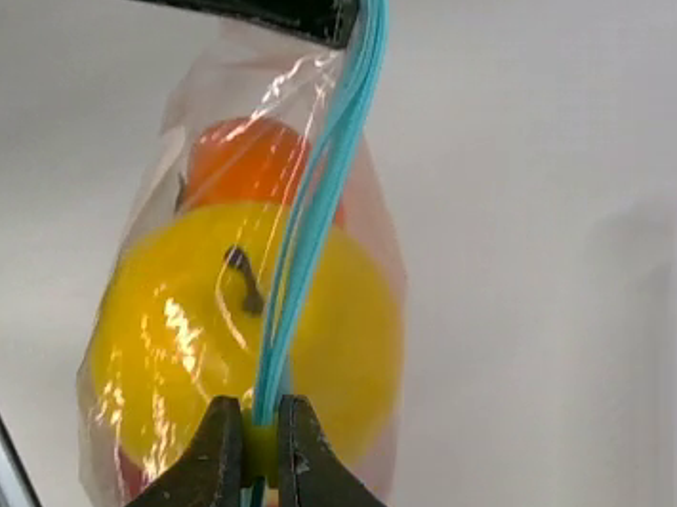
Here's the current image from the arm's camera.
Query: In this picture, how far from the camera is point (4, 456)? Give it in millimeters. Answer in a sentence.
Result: The depth is 431 millimetres.
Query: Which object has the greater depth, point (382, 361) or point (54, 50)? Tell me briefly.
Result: Probably point (54, 50).
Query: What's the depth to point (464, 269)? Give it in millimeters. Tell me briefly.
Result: Close to 527 millimetres.
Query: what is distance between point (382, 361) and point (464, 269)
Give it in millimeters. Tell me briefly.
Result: Around 346 millimetres.
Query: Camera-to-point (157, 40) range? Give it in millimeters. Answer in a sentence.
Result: I'd estimate 599 millimetres.
